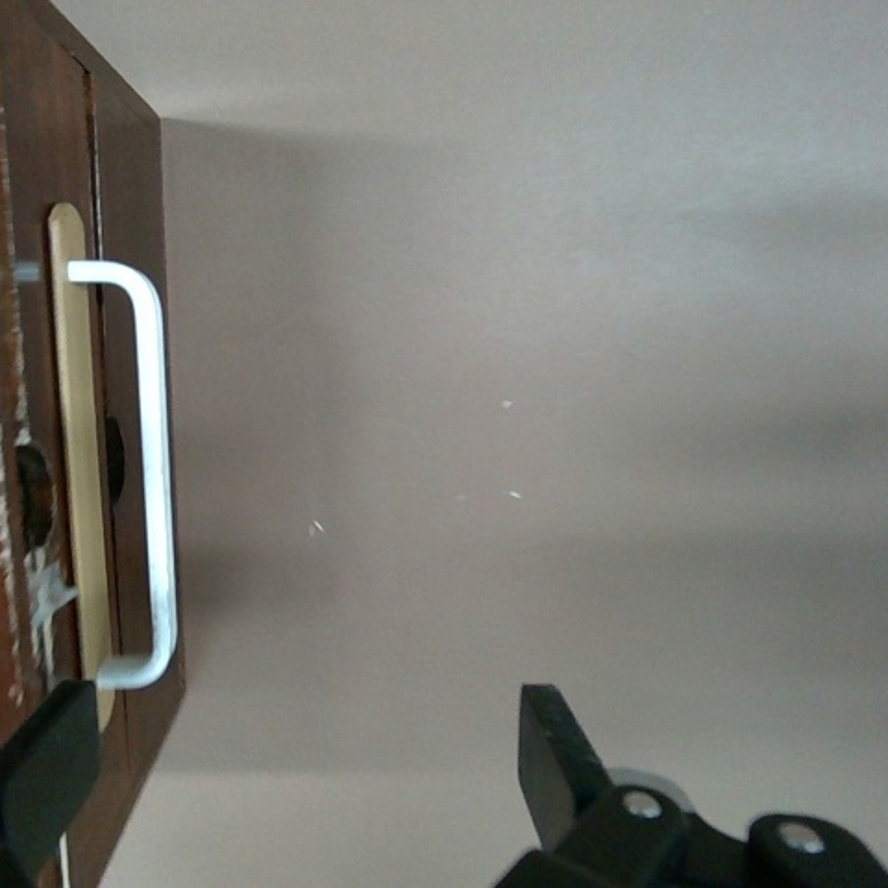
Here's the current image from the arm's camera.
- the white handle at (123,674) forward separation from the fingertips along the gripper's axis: 0.119 meters.
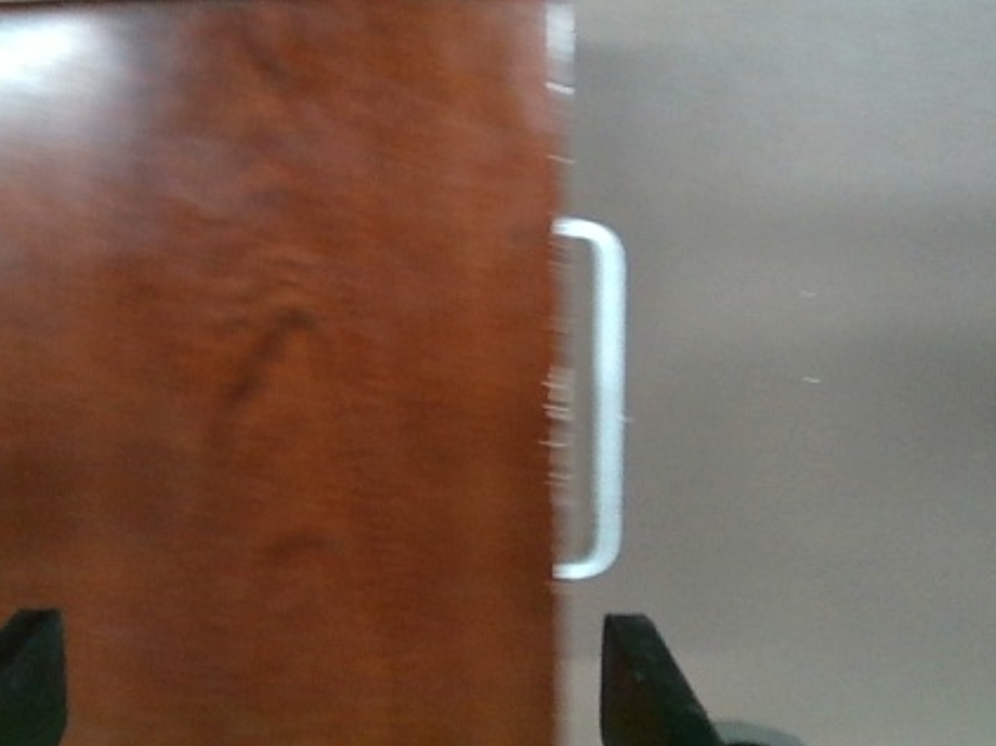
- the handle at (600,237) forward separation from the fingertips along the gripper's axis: 0.396 meters.
